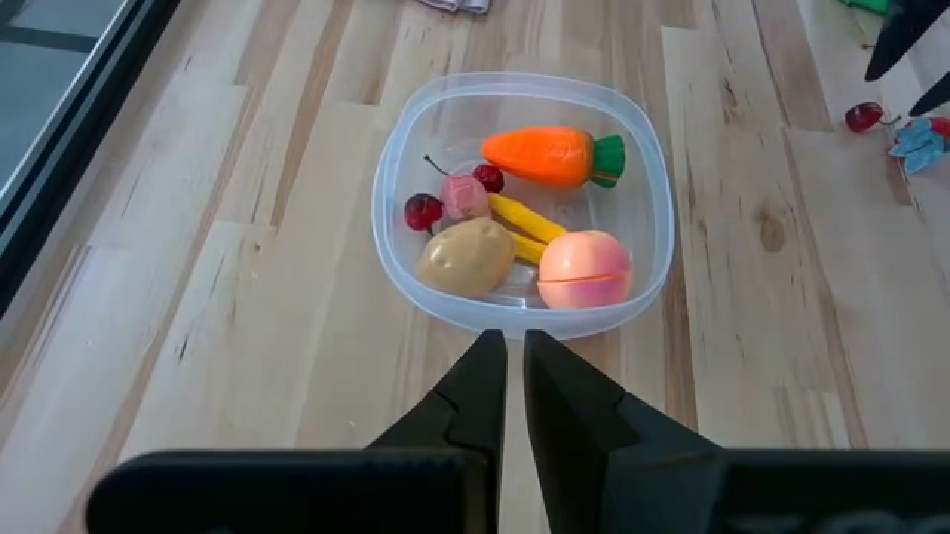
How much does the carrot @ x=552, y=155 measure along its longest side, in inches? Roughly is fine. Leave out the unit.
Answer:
3
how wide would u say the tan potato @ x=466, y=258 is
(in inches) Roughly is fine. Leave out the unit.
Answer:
2
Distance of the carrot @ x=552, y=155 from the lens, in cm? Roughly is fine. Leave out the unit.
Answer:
30
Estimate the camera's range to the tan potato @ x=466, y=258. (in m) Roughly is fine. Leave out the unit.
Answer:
0.27
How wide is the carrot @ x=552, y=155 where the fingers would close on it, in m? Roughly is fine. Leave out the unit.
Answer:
0.04
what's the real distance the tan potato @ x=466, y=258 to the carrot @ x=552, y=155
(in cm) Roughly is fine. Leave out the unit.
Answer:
9
